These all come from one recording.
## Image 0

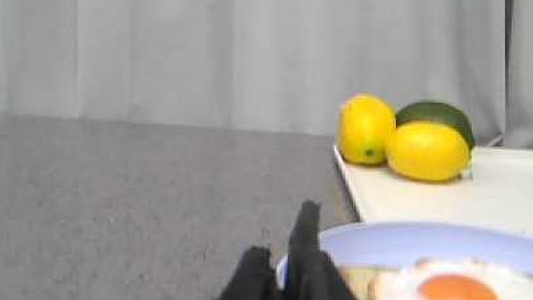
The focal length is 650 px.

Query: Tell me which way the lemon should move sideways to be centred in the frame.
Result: Left.
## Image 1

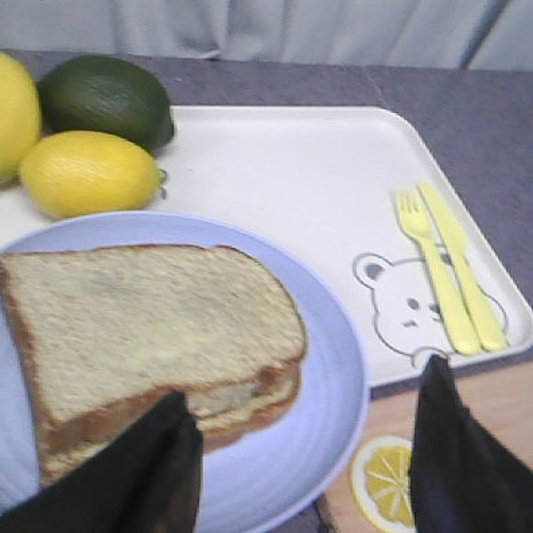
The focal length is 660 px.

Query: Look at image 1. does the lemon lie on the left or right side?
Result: Left.
